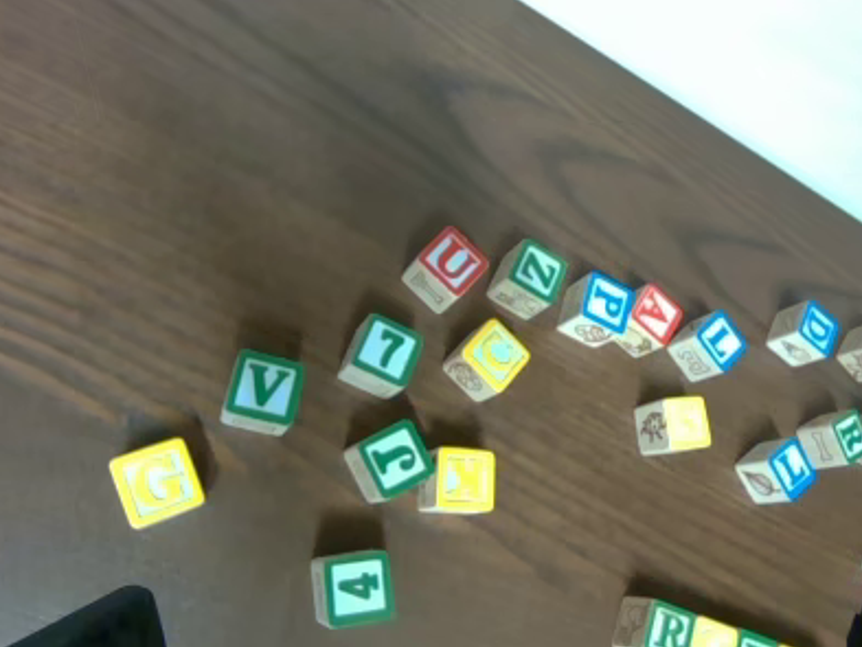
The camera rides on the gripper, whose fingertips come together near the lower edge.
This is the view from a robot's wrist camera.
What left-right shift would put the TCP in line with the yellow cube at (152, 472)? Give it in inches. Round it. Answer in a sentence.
The side-to-side move that centers the gripper on the yellow cube at (152, 472) is 6 in to the left.
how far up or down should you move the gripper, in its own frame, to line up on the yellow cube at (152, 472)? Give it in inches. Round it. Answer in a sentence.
For the arm to point straight at the yellow cube at (152, 472), its up/down shift in the end effector's frame is 4 in down.
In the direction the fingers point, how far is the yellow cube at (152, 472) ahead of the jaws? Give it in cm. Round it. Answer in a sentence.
Ignoring sideways offset, the yellow cube at (152, 472) is ahead of the fingertips along the gripper's pointing direction by 18 cm.
